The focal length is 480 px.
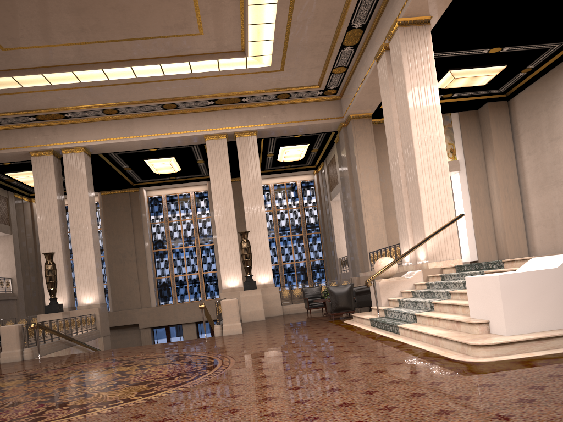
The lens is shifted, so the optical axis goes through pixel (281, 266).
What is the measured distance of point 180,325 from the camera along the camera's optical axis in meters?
22.9

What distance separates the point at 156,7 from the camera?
35.4ft

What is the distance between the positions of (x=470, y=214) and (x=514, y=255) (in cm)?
200

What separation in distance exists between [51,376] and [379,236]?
11.2 m

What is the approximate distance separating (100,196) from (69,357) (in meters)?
14.4

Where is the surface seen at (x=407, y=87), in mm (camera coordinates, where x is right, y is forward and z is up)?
(2694, 10340, 3834)

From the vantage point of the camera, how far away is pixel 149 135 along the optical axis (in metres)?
16.2

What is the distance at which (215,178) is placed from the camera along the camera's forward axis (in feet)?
53.9

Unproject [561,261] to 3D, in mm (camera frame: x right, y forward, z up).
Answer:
(3099, 5359, 53)

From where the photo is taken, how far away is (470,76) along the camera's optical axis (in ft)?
45.8

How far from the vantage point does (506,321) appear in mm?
5228

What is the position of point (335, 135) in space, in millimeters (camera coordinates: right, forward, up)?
(2053, 18358, 4952)

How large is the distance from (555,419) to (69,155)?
651 inches

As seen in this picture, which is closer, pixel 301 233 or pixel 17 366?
pixel 17 366

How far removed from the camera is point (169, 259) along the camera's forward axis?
23.5 meters

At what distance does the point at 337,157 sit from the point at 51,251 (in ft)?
35.6

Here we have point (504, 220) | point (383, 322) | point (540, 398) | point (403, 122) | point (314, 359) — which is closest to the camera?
point (540, 398)

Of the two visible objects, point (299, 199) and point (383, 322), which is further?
point (299, 199)

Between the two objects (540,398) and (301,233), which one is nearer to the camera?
(540,398)

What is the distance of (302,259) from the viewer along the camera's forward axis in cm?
2391

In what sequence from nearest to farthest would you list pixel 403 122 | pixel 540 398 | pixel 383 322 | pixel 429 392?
pixel 540 398 → pixel 429 392 → pixel 383 322 → pixel 403 122

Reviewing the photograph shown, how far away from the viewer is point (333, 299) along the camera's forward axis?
38.0 ft

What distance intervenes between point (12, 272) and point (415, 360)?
1990 cm
